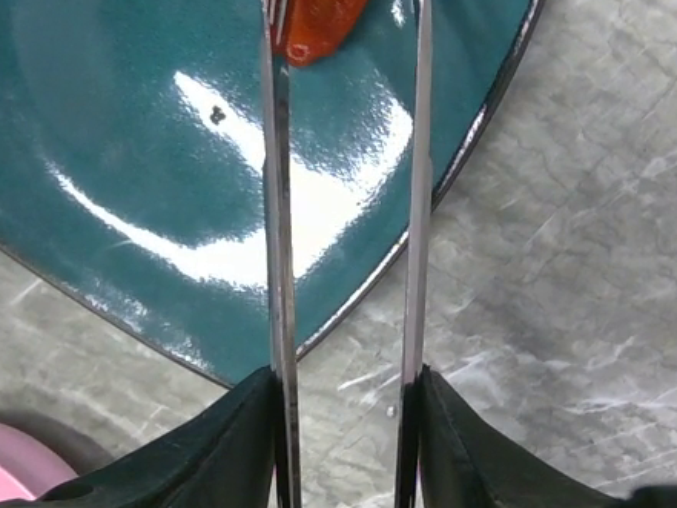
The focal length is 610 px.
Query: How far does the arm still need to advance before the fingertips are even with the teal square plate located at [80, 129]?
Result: Moving straight along its axis, the tool tip reaches the level of the teal square plate located at [80, 129] after 0.093 metres.
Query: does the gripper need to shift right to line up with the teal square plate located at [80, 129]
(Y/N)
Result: N
